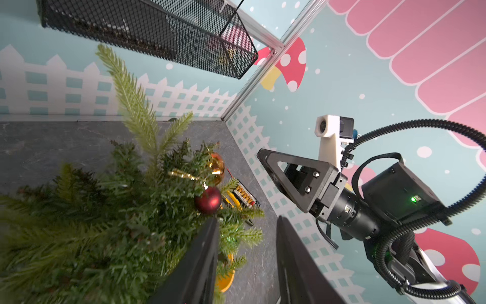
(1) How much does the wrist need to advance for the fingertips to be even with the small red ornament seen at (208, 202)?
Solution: 6 cm
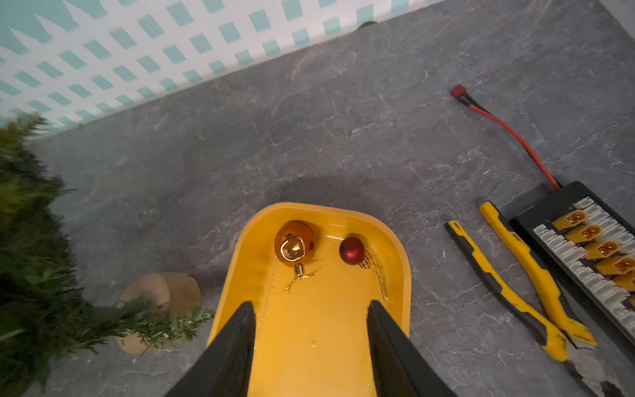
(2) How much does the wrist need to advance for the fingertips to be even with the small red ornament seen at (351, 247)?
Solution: 12 cm
